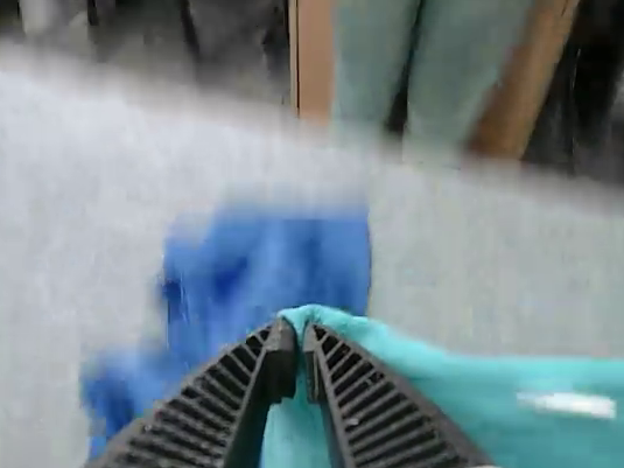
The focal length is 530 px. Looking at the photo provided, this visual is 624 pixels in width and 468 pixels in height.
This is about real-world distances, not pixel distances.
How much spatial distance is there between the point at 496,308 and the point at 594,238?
110mm

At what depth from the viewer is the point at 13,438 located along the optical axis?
27.7 centimetres

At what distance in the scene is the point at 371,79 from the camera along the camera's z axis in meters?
0.865

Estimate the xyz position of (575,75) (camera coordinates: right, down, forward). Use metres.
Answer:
(0.786, -0.473, 1.592)

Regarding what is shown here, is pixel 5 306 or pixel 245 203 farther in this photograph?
pixel 245 203

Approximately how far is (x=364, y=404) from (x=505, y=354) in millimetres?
254

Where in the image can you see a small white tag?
(566, 404)

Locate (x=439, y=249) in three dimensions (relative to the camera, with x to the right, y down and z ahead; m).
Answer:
(0.092, 0.011, 0.382)

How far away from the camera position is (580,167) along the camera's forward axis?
1.572m

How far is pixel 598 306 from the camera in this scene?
35.0 cm

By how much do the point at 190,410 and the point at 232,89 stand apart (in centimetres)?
157.7

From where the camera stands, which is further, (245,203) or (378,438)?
(245,203)

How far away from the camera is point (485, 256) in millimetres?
379

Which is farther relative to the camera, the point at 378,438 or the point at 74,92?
the point at 74,92

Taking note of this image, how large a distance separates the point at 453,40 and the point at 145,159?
511 millimetres

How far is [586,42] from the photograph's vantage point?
152.6cm

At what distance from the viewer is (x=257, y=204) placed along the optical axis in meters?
0.408

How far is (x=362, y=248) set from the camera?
371 mm
